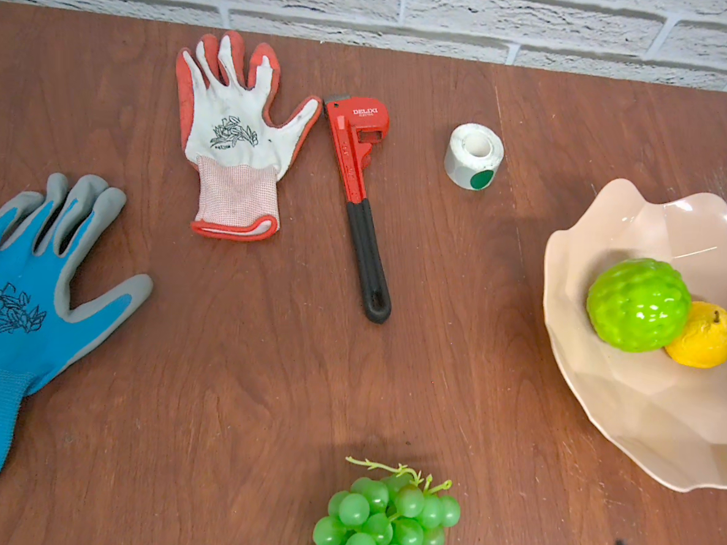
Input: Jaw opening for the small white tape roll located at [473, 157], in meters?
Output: 0.050 m
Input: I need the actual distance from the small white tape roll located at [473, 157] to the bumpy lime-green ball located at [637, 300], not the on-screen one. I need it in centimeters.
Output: 19.2 cm
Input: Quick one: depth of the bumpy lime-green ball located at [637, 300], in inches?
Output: 12.5 in
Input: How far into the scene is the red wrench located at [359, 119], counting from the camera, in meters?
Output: 0.394 m
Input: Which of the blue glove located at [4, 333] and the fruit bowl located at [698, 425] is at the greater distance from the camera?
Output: the fruit bowl
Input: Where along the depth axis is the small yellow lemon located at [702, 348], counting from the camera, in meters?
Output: 0.346 m
